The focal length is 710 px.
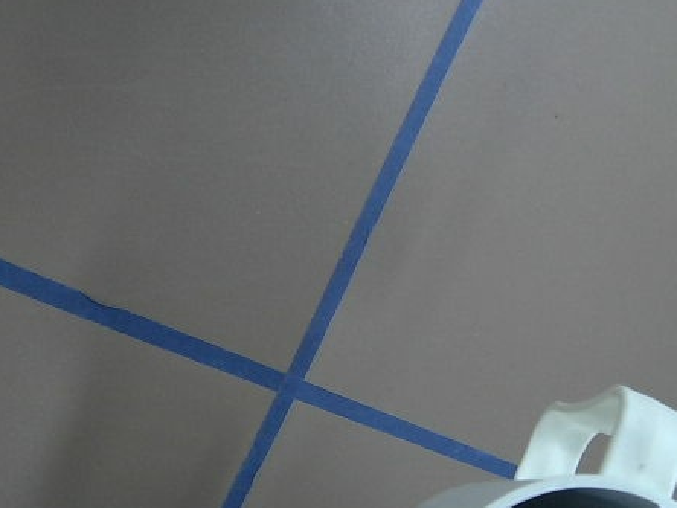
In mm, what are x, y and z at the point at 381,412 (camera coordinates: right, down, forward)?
(22, 82, 363)

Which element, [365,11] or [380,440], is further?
[380,440]

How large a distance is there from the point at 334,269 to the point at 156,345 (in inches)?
3.50

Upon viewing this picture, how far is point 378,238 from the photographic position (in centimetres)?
34.8

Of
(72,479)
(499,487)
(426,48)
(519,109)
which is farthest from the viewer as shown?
(519,109)

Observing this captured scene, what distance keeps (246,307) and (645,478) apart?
0.204 meters

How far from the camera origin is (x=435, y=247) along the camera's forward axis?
14.21 inches

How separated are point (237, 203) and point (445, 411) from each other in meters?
0.159

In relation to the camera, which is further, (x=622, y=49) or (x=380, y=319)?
(x=622, y=49)

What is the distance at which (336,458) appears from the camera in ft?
1.171

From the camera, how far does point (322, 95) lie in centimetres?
32.8

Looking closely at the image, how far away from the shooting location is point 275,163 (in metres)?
0.324

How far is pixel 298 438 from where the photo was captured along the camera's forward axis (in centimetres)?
34.7

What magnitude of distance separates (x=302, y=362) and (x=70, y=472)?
0.112m

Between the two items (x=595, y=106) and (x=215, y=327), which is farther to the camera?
(x=595, y=106)

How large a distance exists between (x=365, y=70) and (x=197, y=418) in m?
0.178

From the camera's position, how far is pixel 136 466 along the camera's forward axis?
1.049 ft

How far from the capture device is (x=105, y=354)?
309 millimetres

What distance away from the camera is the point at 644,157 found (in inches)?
15.89

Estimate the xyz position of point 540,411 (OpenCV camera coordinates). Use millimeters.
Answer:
(118, 91, 402)

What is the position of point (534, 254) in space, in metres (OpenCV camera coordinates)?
(0.107, 0.000, 0.384)

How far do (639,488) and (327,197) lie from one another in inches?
8.20

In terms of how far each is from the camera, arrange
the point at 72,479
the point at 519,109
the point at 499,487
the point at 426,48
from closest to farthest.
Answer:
the point at 499,487
the point at 72,479
the point at 426,48
the point at 519,109
